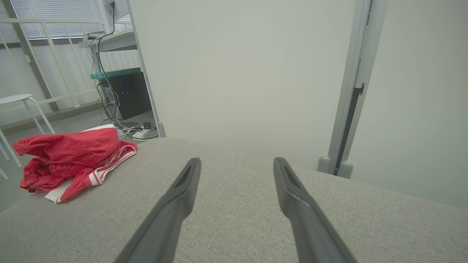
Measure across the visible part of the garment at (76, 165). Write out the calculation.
True span ≈ 12.6 cm
Opposite edges: (73, 132), (79, 191)
Span in pixels = √((79 - 73)² + (191 - 132)²) = 59 px
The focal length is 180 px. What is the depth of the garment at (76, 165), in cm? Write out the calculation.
Depth = focal length · true span / span in pixels = 180 · 12.6 / 59 = 38.4 cm
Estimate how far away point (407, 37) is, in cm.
41.6
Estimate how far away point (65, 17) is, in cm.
220.4
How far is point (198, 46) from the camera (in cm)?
76.5
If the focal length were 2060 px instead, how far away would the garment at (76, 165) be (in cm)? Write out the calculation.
Depth = focal length · true span / span in pixels = 2060 · 12.6 / 59 = 439.9 cm
